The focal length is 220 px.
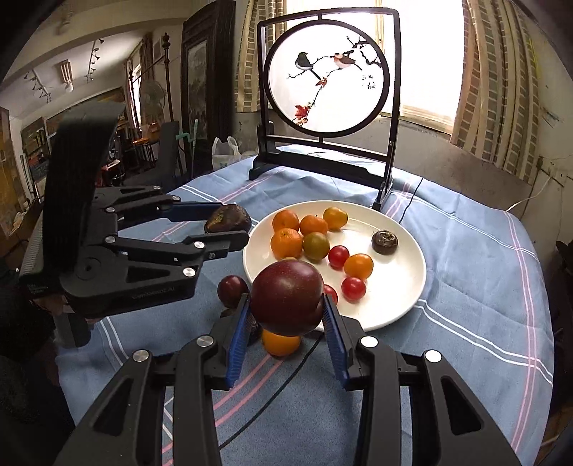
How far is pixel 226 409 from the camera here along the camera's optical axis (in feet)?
0.532

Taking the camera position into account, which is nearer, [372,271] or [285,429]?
[285,429]

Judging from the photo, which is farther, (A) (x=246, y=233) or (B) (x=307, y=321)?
(A) (x=246, y=233)

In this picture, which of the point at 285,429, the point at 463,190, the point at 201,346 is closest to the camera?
the point at 201,346

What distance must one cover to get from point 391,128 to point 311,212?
246 mm

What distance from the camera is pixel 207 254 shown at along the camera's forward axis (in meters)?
0.145

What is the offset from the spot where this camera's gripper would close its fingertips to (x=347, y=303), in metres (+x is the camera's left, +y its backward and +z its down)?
(-0.071, -0.127, 0.036)

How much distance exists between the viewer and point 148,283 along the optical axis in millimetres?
97

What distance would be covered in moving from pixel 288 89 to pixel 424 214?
43.3cm

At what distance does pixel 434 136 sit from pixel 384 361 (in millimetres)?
1145

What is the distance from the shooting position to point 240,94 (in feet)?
3.443

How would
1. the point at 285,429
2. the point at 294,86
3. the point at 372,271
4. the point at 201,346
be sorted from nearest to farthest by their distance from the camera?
the point at 201,346 → the point at 285,429 → the point at 372,271 → the point at 294,86

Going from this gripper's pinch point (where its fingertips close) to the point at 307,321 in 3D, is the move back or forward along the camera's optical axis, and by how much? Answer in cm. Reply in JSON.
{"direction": "back", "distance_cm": 2.2}

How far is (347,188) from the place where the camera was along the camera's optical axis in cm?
52.2

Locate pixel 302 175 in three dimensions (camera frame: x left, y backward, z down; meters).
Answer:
(-0.037, -0.570, -0.183)

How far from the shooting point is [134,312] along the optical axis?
0.243 meters

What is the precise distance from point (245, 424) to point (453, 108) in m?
1.267

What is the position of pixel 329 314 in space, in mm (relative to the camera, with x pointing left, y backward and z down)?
(-19, -98, 33)

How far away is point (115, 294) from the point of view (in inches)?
3.26

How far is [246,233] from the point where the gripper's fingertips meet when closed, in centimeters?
7.2

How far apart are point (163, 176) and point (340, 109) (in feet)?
5.984

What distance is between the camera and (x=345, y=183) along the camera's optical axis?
54.0 centimetres

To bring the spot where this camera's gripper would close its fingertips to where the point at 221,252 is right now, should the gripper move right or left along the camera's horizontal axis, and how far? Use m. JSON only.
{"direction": "left", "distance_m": 0.049}

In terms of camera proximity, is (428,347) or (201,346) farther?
(428,347)

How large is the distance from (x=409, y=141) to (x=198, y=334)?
1.161 m

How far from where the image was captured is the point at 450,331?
21.1 centimetres

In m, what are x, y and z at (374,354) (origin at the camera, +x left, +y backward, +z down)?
(-0.030, -0.065, 0.038)
